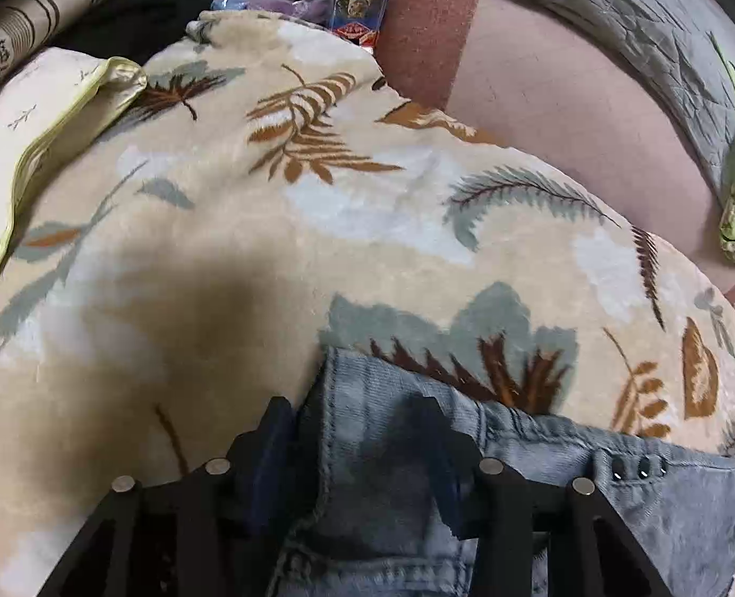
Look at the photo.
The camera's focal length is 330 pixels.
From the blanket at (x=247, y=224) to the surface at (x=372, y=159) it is 105 mm.
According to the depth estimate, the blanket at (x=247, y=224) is 150 mm from the camera.
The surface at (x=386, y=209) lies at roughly 185 mm from the camera.
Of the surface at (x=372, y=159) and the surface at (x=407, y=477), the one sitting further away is the surface at (x=372, y=159).
